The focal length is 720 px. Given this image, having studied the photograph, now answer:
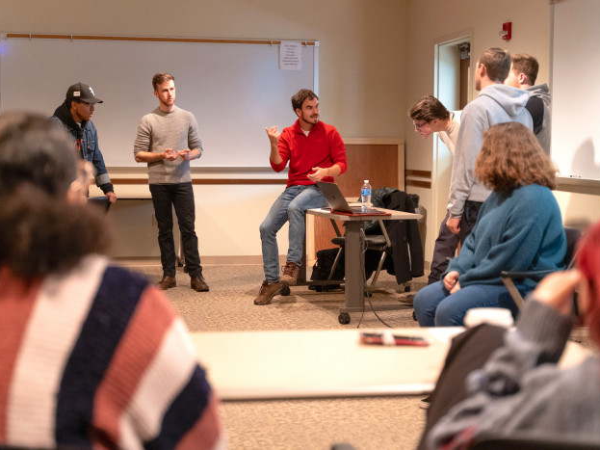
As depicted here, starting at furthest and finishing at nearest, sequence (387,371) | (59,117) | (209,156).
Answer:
(209,156) → (59,117) → (387,371)

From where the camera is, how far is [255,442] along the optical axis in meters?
2.73

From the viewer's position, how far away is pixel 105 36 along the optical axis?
6.84 m

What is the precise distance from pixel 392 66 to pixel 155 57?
2.40 meters

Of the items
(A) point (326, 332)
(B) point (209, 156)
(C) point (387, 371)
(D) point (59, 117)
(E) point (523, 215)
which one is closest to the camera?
(C) point (387, 371)

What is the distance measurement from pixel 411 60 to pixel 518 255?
4.82 m

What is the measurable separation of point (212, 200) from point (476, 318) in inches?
224

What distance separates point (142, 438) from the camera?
3.44ft

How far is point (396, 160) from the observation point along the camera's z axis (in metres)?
7.49

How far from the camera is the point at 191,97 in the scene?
23.0ft

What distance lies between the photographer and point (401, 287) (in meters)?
5.76

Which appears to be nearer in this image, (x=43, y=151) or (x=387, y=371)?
(x=43, y=151)

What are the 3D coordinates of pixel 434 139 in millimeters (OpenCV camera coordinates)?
(1246, -792, 6623)

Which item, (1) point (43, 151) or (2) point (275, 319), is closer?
(1) point (43, 151)

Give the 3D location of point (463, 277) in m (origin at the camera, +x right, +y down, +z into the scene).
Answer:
(0.68, 0.22, 2.97)

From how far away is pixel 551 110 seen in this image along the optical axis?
476 centimetres

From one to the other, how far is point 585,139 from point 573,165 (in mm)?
197

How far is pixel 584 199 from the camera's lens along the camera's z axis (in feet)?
14.5

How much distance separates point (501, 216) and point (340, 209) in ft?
6.58

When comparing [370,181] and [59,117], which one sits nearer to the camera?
[59,117]

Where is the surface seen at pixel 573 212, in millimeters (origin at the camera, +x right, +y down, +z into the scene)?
(1722, -79, 4508)

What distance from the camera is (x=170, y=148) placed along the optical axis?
5.59 meters

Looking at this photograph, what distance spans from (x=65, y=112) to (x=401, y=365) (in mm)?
4056
